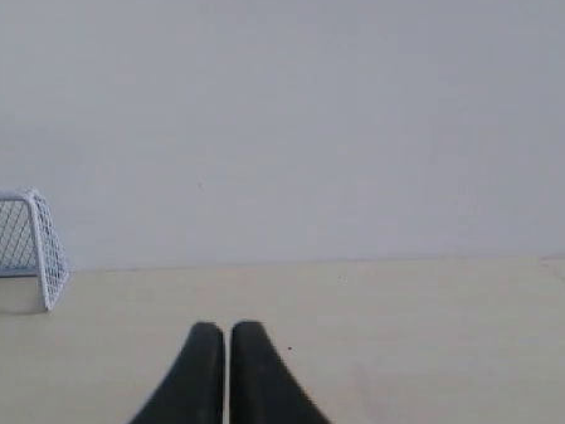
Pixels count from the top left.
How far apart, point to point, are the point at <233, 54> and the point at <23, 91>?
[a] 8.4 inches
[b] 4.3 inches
a
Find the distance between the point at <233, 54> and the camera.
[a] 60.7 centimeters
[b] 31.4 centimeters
a
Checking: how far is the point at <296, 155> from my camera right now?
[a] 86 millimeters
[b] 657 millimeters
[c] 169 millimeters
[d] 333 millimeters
b
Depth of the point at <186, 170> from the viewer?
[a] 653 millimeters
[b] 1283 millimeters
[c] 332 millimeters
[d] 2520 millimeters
a
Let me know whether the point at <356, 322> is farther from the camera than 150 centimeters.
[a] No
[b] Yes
a
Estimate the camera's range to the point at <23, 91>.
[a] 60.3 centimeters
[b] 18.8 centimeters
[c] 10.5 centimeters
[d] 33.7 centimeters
a
